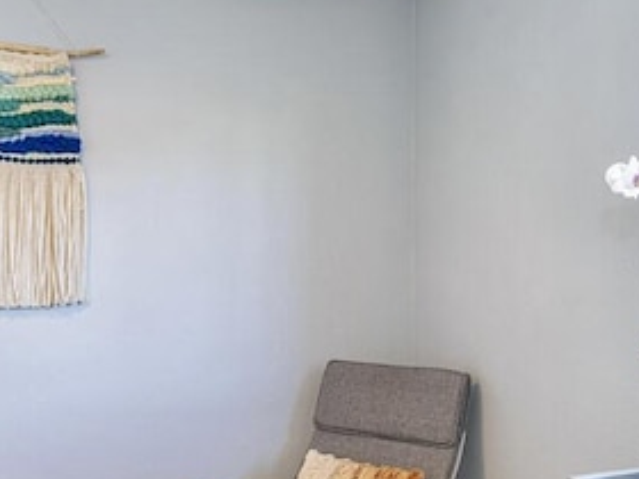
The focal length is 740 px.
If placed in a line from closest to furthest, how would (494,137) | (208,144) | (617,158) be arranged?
1. (617,158)
2. (494,137)
3. (208,144)

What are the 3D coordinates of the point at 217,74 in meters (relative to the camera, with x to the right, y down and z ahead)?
(-0.35, -0.58, 2.72)

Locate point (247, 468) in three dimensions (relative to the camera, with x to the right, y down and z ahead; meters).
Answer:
(-0.25, 0.83, 2.64)

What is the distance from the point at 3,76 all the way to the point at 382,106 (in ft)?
4.24

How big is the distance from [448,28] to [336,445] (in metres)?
1.51

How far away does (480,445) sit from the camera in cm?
234

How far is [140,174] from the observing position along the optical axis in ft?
8.58

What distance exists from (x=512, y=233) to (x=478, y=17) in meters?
0.75

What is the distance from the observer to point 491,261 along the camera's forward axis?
2.28m

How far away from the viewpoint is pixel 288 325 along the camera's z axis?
107 inches

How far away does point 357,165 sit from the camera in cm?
283

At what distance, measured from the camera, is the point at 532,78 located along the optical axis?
2.07m

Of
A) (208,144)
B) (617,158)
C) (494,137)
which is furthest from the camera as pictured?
(208,144)

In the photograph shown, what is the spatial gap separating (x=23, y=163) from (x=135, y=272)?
48 centimetres

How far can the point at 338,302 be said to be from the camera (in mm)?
2783

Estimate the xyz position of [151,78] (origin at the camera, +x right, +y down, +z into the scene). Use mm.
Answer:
(-563, -547, 2652)

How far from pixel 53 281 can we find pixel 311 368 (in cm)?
93

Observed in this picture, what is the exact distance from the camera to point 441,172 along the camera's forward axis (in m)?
2.65

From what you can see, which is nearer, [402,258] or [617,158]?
[617,158]

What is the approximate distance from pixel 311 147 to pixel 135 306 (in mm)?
852

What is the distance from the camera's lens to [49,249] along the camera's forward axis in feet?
8.14

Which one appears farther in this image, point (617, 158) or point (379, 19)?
point (379, 19)

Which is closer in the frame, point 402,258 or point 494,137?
point 494,137
